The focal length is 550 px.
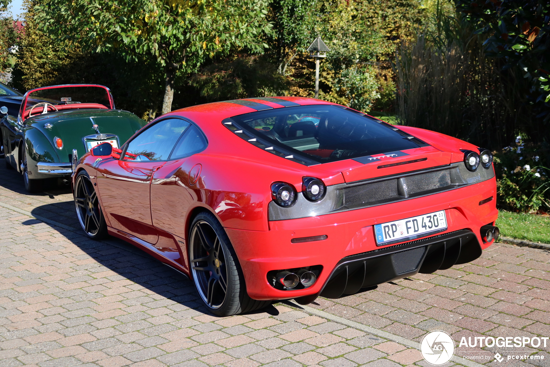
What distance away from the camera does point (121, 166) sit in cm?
530

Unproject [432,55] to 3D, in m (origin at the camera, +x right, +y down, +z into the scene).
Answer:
(2.50, -2.03, 8.77)

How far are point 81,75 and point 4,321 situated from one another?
57.7 ft

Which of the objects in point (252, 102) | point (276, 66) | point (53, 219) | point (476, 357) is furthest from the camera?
point (276, 66)

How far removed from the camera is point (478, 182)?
4.03m

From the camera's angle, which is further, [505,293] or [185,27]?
[185,27]

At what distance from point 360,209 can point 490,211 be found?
122 centimetres

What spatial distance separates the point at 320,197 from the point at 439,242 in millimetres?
934

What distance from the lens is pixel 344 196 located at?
139 inches

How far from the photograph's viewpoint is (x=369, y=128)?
4488 millimetres

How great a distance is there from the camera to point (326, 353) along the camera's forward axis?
3383 mm

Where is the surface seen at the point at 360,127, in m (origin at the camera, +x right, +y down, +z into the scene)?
(0.69, -0.45, 4.49)

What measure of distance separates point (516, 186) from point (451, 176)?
300 cm

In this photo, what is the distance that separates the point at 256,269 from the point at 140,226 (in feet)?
6.09

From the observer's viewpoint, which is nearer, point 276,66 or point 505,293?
point 505,293

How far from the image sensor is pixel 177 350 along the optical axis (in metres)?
3.52

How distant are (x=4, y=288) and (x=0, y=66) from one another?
26.0 meters

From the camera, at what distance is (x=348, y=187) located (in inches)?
139

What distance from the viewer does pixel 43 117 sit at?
9055mm

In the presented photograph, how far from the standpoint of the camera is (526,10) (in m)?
6.32

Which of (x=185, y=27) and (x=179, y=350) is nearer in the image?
(x=179, y=350)

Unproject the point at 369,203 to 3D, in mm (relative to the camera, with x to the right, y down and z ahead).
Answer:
(612, 129, 3584)

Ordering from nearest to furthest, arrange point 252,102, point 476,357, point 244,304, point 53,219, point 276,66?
point 476,357 < point 244,304 < point 252,102 < point 53,219 < point 276,66
